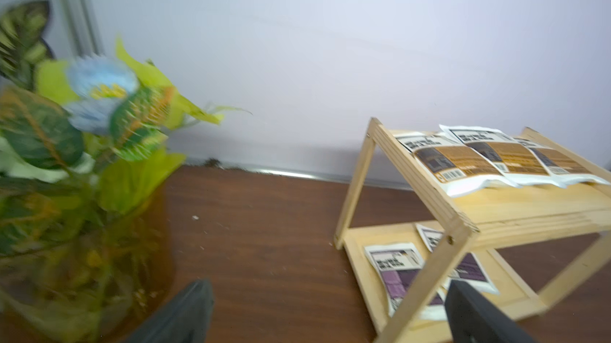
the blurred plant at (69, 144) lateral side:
left
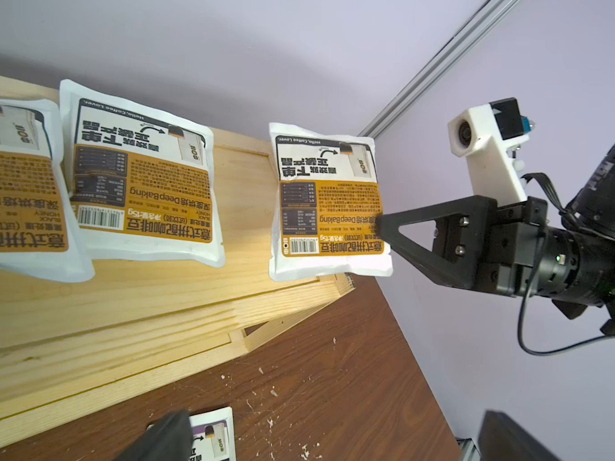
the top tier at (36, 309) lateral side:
left
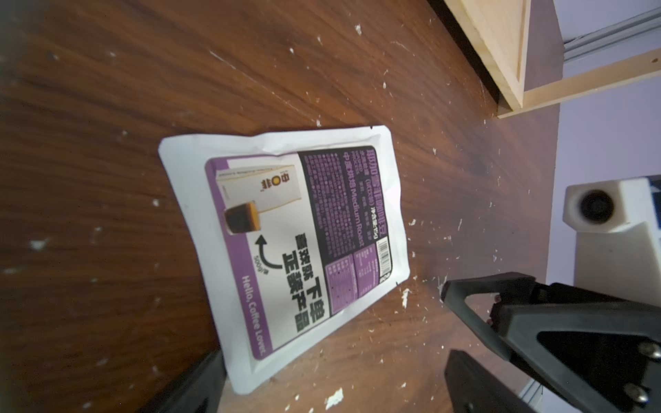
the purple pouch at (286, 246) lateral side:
left
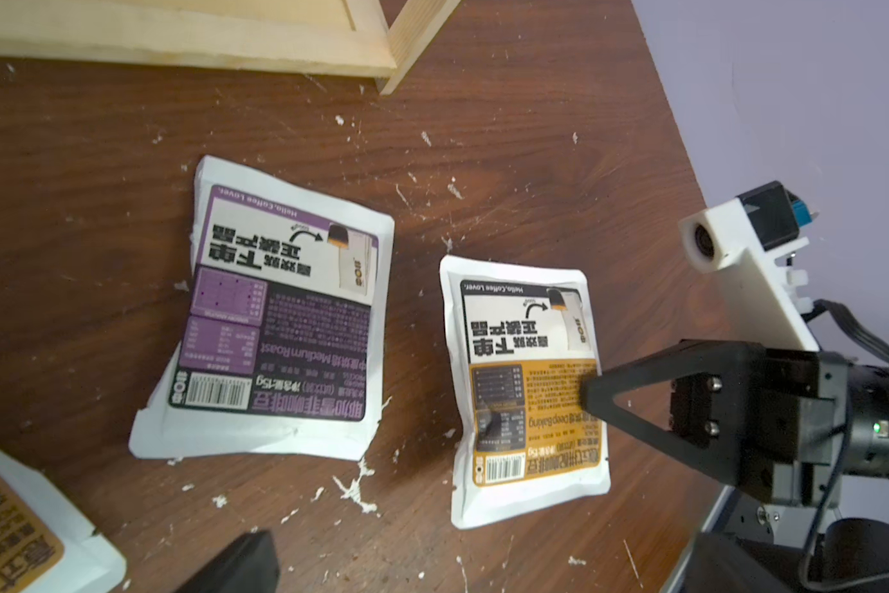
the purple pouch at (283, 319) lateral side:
left
